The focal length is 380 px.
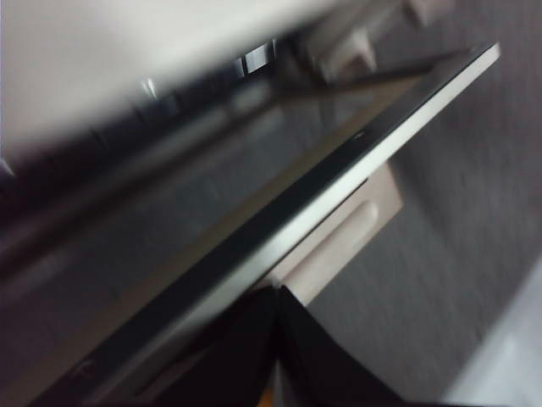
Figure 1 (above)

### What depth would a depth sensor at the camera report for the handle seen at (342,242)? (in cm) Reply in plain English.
Maybe 15.2 cm.

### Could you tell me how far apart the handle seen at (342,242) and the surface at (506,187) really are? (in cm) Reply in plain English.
That's roughly 38.1 cm.

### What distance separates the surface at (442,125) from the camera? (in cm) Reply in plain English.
That's 42.8 cm.

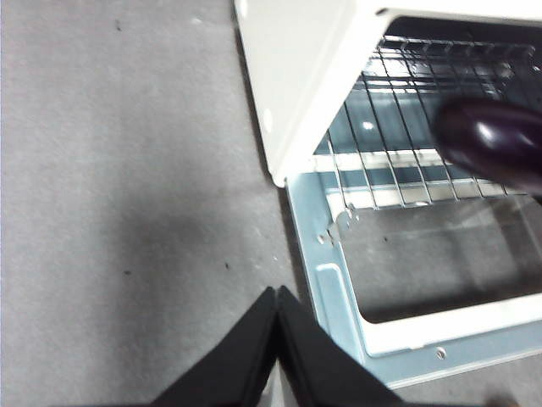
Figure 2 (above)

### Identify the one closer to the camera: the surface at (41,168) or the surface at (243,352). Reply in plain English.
That's the surface at (243,352).

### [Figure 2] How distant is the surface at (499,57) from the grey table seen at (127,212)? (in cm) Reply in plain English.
My estimate is 42.0 cm.

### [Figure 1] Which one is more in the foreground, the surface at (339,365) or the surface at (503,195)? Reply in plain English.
The surface at (339,365), I think.

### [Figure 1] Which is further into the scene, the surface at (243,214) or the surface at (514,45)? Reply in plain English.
I think the surface at (514,45).

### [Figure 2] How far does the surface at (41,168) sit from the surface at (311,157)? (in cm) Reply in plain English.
Estimated: 21.4 cm.

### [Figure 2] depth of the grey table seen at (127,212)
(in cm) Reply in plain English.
Maybe 30.6 cm.

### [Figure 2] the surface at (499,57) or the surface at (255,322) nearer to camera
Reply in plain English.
That would be the surface at (255,322).

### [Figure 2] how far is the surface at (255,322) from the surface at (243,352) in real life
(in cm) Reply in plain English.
Estimated: 1.3 cm.

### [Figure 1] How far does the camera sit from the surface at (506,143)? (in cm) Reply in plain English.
The surface at (506,143) sits about 45.7 cm away.

